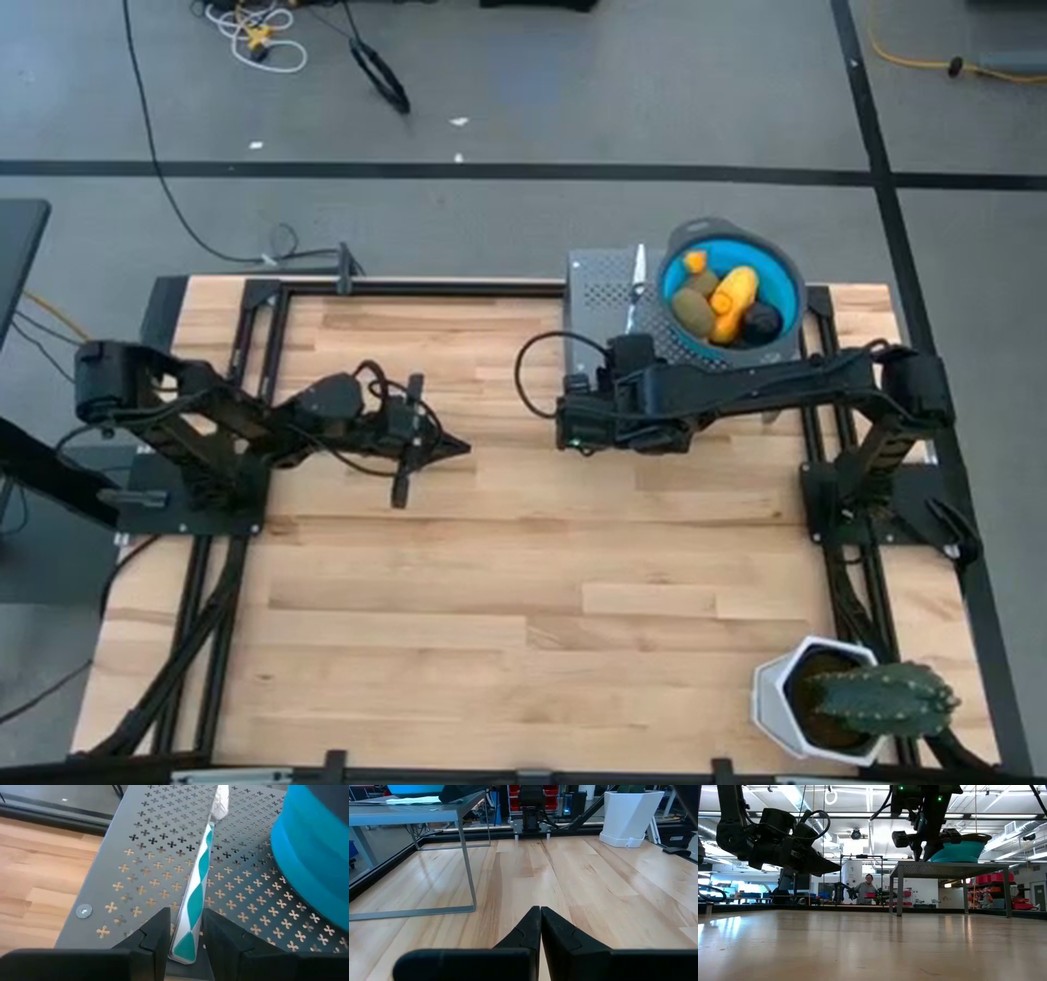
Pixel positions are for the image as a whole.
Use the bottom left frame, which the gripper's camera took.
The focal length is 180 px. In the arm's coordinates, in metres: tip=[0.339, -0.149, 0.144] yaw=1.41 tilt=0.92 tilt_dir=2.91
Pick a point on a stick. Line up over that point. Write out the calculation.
Stick: pixel (202, 866)
Spot straight below the gripper: (190, 913)
Error right in the picture ≈ 0.011 m
Error up in the picture ≈ 0.038 m
Picture right, in the arm's axes = (cos(yaw), sin(yaw)) = (cos(1.41), sin(1.41)) = (0.160, 0.987)
Picture up, in the arm's axes = (-sin(yaw), cos(yaw)) = (-0.987, 0.160)
Move = error right × picture right + error up × picture up = 0.011 × (0.160, 0.987) + 0.038 × (-0.987, 0.160) = (-0.036, 0.017) m
Goal = tip + move = (0.339, -0.149) + (-0.036, 0.017) = (0.303, -0.132) m
Distance to move = √((-0.036)² + 0.017²) = 0.040 m
Lined up already (within 0.02 m)? 0.040 ≥ 0.02, so no
